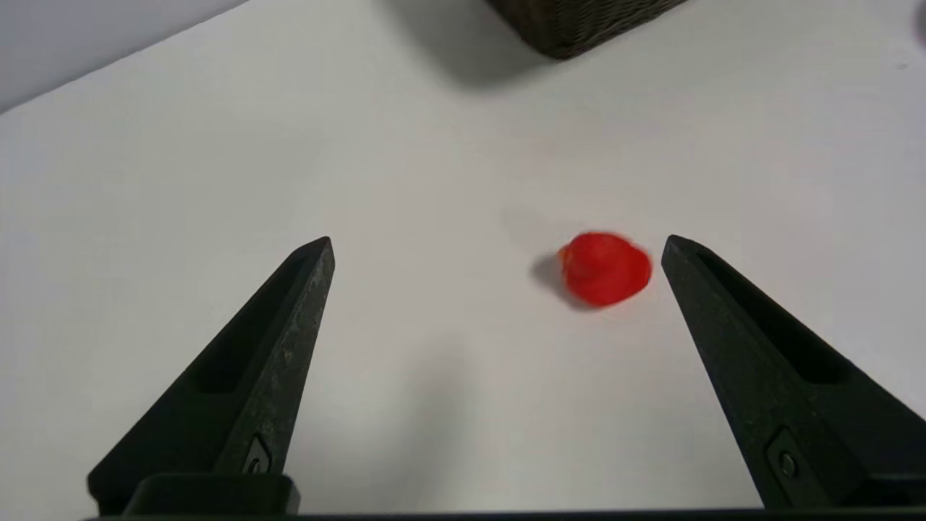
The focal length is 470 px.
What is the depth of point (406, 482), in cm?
26.5
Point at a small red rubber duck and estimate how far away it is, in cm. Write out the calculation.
Location: (604, 268)
Edges: (564, 286), (641, 247)
Apparent size = sqrt((641 - 564)^2 + (286 - 247)^2) = 86 px
Physical size ≈ 5.0 cm
Distance from the camera = focal length * physical size / apparent size = 470 * 5.0 / 86 = 27.3 cm
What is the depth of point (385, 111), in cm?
37.9
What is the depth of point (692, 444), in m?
0.250
